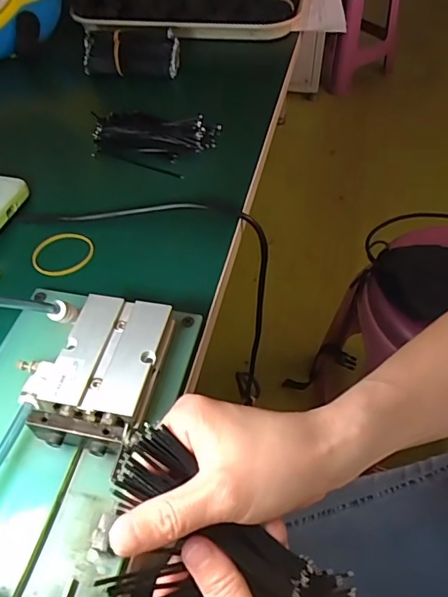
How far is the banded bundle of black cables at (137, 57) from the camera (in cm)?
54.3
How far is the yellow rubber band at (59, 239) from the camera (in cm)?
36.5
